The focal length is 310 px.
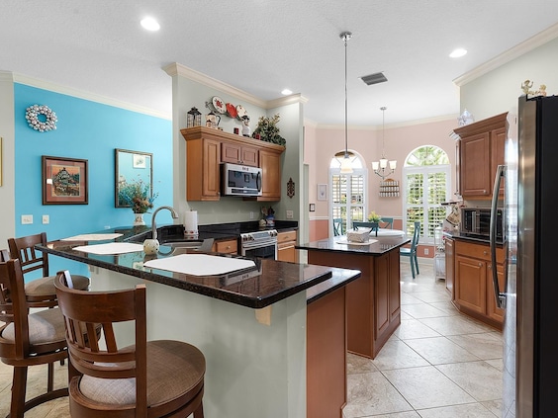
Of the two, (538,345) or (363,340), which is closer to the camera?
(538,345)

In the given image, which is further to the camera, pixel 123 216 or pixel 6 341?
pixel 123 216

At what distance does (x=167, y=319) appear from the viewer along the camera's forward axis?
1.71 meters

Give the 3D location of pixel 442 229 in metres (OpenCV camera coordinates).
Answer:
(2.64, 0.34, 4.99)

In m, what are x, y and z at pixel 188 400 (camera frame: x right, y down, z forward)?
(-0.32, 0.68, 1.09)

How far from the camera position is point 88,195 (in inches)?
180

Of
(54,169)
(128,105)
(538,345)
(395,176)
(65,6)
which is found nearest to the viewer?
(538,345)

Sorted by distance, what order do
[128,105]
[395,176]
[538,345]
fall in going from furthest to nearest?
[395,176] → [128,105] → [538,345]

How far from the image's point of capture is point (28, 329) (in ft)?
4.84

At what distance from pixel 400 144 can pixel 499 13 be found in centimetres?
413

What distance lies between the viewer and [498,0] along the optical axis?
265 centimetres

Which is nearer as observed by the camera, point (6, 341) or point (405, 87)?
point (6, 341)

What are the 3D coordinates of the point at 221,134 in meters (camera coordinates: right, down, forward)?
(-0.77, -0.98, 4.08)

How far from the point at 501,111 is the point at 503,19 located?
120 cm

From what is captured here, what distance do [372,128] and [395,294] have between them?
16.0 ft

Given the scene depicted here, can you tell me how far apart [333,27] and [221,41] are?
1.17m

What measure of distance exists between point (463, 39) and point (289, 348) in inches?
144

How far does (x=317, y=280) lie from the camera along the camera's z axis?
1232 mm

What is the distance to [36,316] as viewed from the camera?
175 cm

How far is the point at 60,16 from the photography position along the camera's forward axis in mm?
2746

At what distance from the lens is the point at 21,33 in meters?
3.00

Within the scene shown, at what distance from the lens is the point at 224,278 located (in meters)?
1.22

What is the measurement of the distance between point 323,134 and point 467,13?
14.0ft
